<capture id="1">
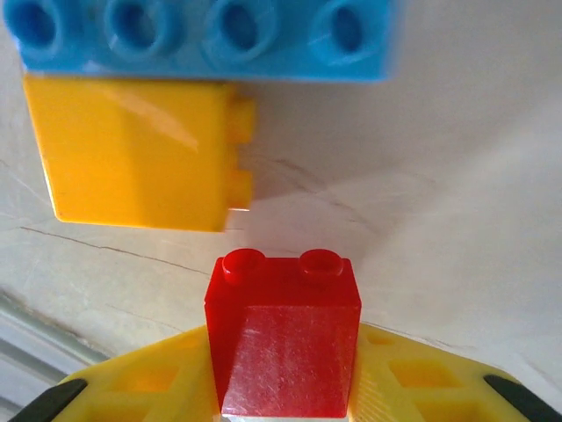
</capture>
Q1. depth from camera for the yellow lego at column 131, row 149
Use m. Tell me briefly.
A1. Depth: 0.069 m.

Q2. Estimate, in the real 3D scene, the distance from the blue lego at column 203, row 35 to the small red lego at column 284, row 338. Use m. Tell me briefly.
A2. Looks like 0.059 m.

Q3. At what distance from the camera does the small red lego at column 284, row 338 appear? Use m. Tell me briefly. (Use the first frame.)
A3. Approximately 0.073 m.

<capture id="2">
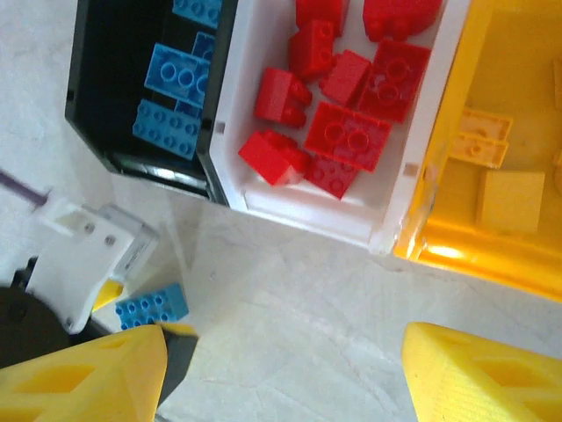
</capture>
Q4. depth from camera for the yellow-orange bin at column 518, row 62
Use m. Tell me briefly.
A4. Depth: 0.218 m.

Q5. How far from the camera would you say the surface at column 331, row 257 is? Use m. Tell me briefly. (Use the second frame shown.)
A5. Approximately 0.273 m.

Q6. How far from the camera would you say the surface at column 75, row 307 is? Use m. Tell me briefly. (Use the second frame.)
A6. Looks like 0.207 m.

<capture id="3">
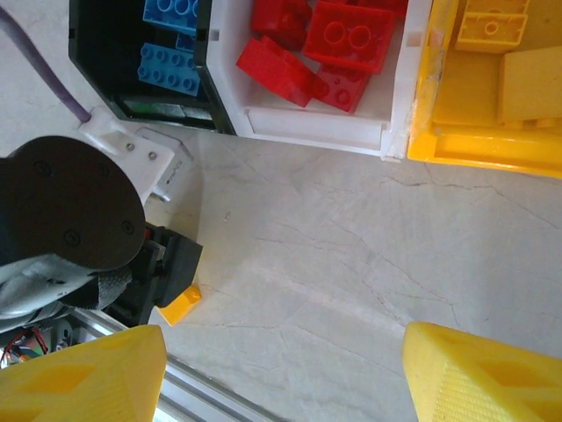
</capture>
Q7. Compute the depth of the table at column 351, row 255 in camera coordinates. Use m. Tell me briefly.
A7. 0.268 m or so.

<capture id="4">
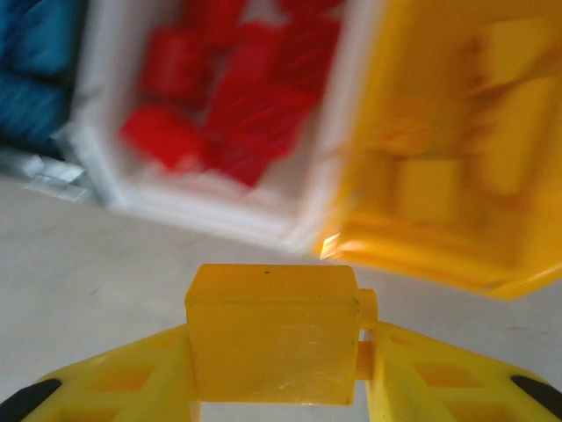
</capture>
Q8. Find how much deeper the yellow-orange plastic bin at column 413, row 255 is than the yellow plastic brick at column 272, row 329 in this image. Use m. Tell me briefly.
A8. By about 0.110 m.

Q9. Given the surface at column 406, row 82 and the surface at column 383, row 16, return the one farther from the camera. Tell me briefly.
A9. The surface at column 406, row 82 is farther.

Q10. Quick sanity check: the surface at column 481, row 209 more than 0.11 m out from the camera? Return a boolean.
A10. true

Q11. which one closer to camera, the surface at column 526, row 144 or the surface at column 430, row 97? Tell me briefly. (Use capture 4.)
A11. The surface at column 526, row 144 sits closer.

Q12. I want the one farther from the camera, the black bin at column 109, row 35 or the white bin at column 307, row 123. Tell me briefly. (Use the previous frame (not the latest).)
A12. My answer is the black bin.

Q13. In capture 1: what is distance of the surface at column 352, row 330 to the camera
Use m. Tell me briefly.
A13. Depth: 0.071 m.

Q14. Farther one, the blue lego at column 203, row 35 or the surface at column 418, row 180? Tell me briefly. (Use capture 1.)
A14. The surface at column 418, row 180 is deeper.

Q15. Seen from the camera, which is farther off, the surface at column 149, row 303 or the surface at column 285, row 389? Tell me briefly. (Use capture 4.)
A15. The surface at column 149, row 303.

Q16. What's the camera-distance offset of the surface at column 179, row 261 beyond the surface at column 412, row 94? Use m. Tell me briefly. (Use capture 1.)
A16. 0.023 m farther.

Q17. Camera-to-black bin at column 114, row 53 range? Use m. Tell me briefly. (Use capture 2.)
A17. 0.260 m or so.

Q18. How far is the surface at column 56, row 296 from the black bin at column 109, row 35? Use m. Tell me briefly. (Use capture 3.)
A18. Straight line: 0.220 m.

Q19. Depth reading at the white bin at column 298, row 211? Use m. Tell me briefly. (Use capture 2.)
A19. Roughly 0.236 m from the viewpoint.

